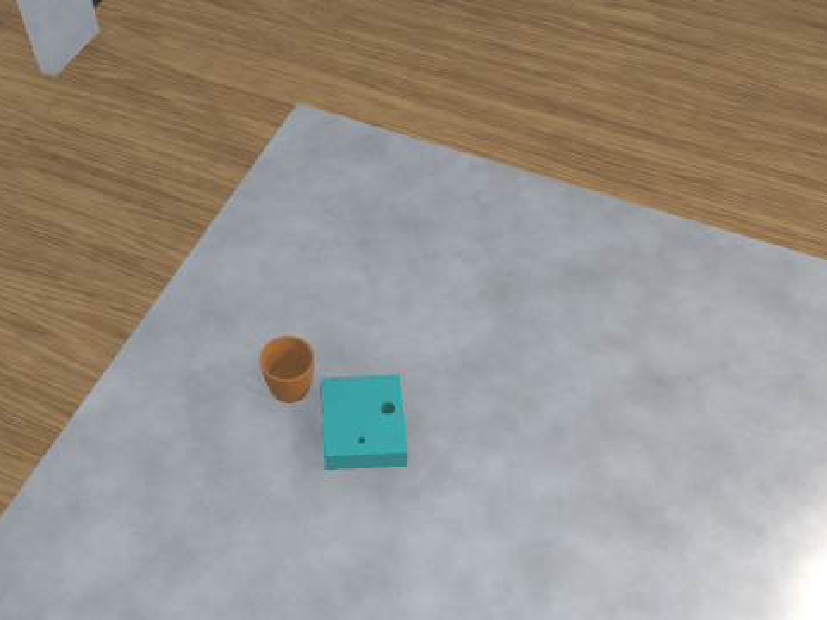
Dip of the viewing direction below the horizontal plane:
53 deg
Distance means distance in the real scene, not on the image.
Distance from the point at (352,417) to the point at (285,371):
9.7 cm
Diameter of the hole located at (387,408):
1.4 cm
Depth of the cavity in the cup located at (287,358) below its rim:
4.2 cm
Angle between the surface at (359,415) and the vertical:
90 deg
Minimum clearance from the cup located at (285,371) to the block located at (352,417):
0.9 cm
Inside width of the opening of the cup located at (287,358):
4.8 cm
